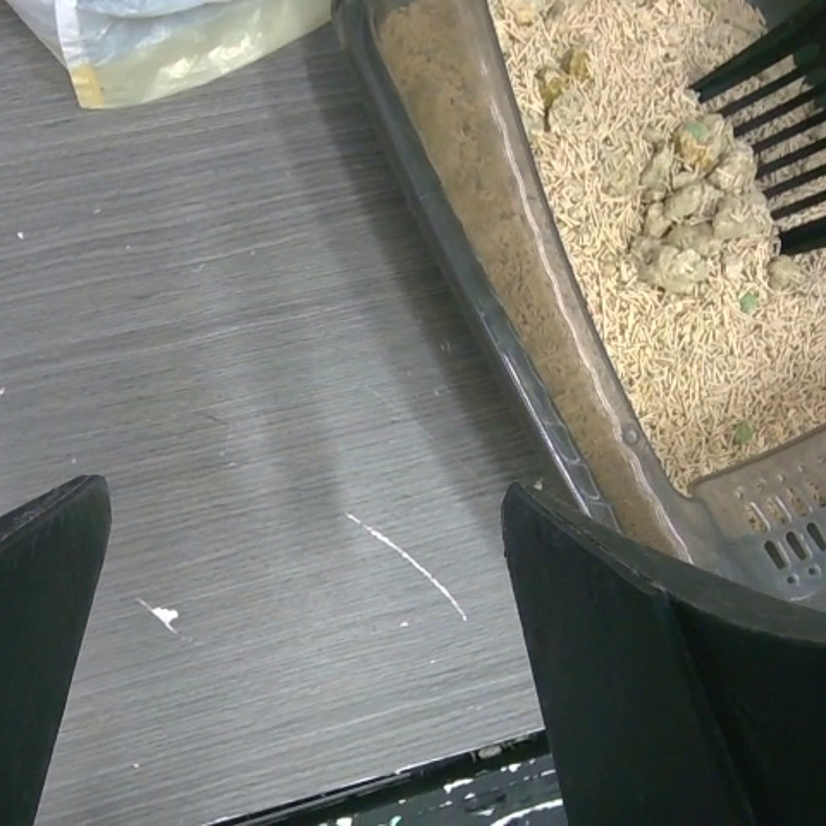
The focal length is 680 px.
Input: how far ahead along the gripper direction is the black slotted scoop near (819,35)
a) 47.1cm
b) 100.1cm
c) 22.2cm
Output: c
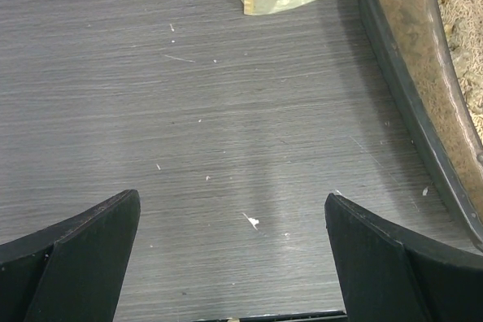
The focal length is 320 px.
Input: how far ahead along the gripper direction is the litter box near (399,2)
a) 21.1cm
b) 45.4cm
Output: a
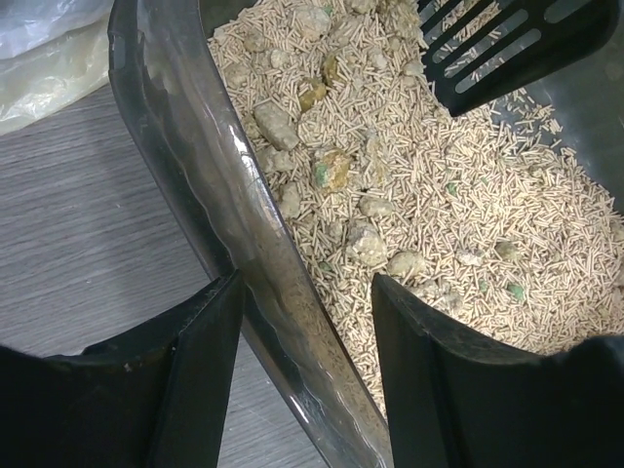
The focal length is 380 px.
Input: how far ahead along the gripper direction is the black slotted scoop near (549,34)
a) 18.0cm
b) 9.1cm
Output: b
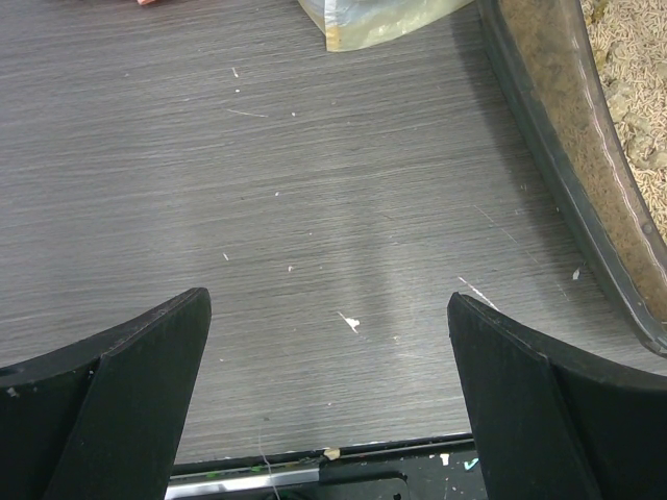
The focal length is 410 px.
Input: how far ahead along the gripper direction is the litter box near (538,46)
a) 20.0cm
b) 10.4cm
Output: a
